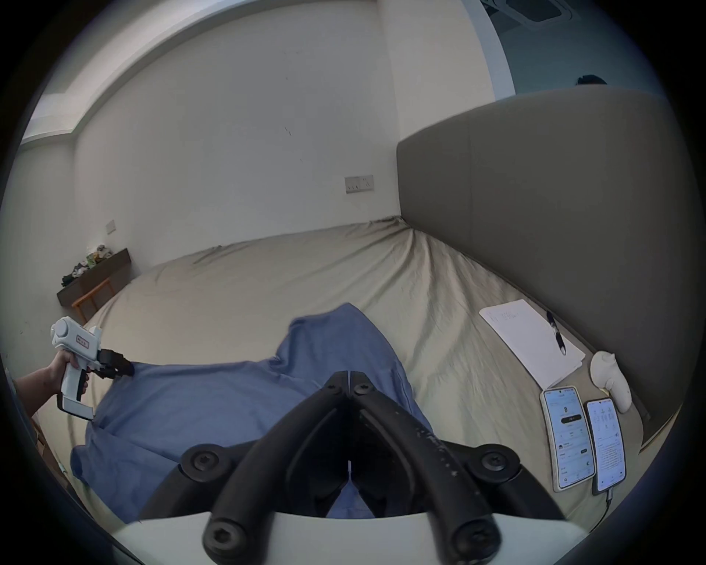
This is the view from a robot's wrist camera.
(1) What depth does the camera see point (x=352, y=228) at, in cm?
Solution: 118
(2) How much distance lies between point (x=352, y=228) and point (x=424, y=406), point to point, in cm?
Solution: 106
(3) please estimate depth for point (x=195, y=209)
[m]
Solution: 1.10
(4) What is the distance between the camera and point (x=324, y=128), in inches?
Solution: 40
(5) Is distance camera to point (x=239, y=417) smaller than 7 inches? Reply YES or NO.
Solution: NO
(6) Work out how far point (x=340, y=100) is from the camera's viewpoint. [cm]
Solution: 95
